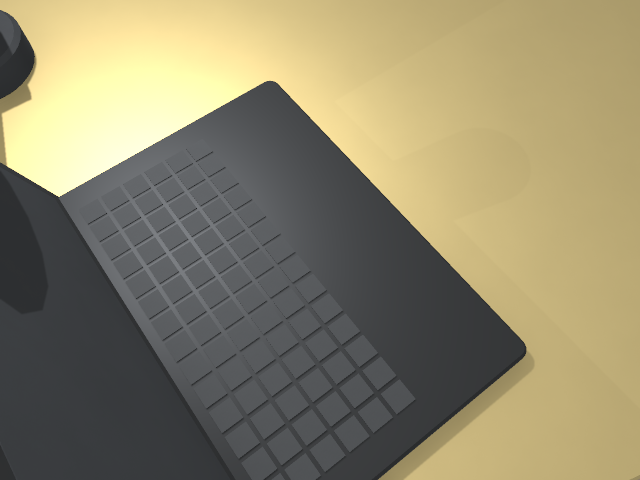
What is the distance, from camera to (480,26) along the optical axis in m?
0.544

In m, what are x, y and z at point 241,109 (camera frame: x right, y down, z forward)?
(-0.066, -0.110, 0.486)

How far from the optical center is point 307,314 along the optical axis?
0.399m

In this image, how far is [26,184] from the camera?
0.405 meters

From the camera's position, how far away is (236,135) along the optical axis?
47.4 cm

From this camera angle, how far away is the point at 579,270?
42.5 cm

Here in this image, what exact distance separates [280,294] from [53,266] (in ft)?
0.483

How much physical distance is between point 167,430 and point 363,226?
0.655ft

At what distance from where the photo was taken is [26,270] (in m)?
0.308

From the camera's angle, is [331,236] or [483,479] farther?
[331,236]

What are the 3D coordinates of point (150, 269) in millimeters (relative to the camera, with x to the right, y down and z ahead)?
(-122, 21, 417)

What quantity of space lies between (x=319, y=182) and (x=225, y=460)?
0.212 meters

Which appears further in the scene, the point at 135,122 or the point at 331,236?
the point at 135,122

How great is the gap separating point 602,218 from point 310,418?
10.66 inches

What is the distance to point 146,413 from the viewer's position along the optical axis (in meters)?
0.309

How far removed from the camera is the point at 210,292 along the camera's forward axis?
1.337ft

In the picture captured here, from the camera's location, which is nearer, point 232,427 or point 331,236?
point 232,427
